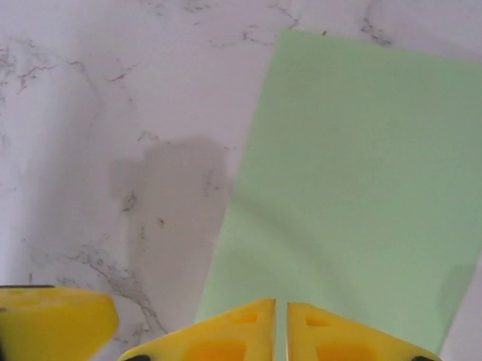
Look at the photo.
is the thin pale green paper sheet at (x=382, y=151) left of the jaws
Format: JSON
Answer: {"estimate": false}
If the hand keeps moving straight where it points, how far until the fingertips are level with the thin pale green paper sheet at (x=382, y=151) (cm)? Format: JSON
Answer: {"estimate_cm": 5.8}
